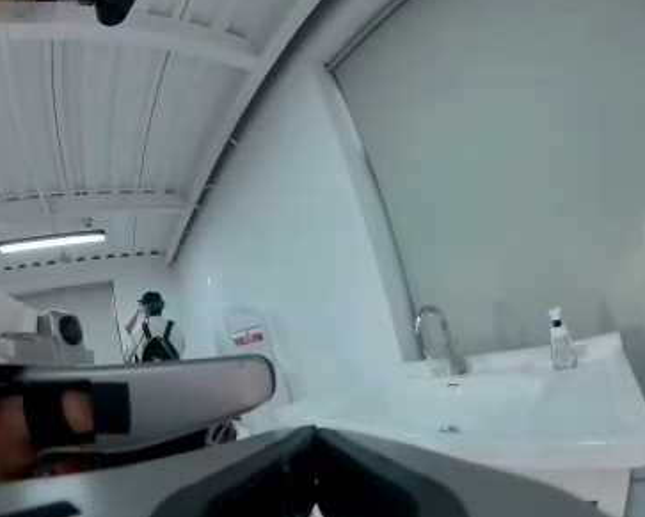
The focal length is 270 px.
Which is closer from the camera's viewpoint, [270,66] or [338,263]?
[338,263]

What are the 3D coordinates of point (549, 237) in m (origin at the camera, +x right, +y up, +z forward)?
(0.764, 0.096, 0.749)

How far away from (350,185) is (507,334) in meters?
0.91

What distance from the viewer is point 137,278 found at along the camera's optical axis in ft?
11.98

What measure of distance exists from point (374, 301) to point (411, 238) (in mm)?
324

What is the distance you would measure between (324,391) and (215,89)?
86.30 inches

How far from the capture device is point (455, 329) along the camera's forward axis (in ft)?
3.29

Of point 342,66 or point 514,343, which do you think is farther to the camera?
point 342,66

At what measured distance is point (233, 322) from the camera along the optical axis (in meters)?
1.73

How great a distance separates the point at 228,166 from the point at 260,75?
0.91m

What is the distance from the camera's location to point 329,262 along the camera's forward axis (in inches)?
53.64

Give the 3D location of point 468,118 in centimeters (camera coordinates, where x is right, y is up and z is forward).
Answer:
(57.0, 57.7, 95.5)

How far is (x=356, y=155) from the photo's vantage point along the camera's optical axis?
1.32m

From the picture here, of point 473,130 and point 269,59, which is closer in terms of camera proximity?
point 473,130

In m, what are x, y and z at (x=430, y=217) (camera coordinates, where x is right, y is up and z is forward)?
(0.456, 0.181, 1.097)

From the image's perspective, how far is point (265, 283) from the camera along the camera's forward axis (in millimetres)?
1862

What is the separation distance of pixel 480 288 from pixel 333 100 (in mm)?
1215

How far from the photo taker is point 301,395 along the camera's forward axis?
160.4 centimetres

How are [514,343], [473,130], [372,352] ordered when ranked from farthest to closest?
1. [372,352]
2. [473,130]
3. [514,343]

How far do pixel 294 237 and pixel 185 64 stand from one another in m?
1.37

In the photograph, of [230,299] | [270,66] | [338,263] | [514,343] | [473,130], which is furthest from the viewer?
[230,299]

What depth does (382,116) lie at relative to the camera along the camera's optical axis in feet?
4.17

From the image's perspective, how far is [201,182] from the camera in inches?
99.39
